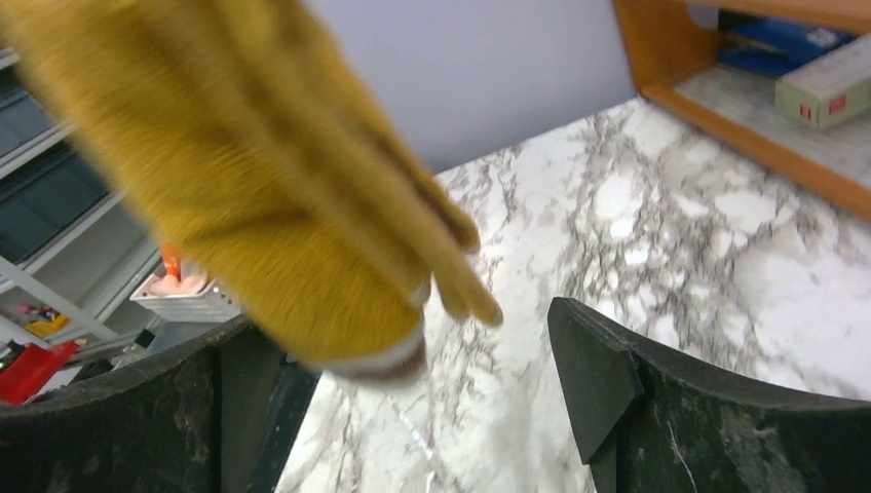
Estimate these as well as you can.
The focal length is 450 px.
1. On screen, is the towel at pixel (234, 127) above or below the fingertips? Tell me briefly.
The towel at pixel (234, 127) appears above the fingertips in the camera image.
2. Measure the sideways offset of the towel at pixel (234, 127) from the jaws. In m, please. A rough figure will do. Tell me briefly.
Laterally, the towel at pixel (234, 127) lies away from the gripper tips by 0.03 metres left.
